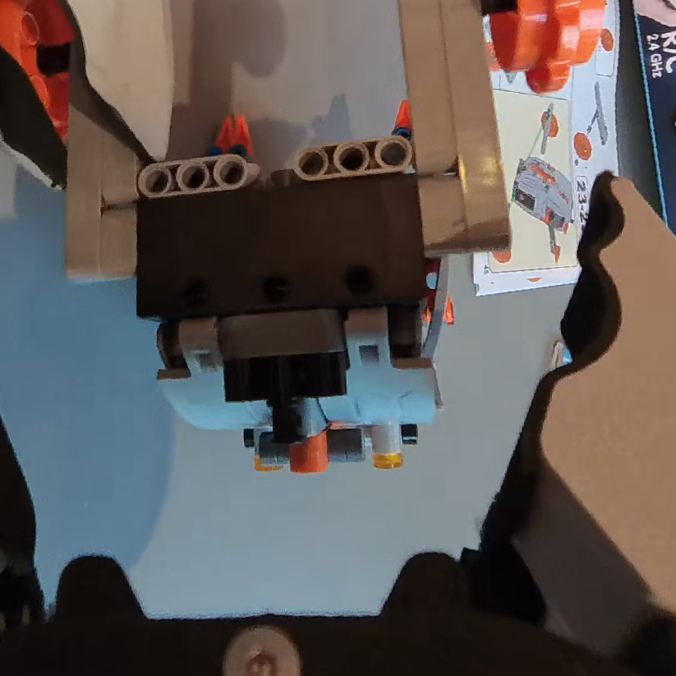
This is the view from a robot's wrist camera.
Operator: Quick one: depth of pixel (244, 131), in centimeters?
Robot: I'd estimate 21.9 cm.
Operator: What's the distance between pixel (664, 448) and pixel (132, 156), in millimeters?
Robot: Estimated: 106 mm.
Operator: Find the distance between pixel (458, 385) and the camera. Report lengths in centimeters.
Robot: It's 31.7 cm away.
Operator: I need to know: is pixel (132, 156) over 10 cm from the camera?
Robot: Yes
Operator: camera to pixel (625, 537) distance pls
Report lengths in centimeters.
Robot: 7.1 cm.
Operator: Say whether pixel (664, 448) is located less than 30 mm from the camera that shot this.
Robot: No
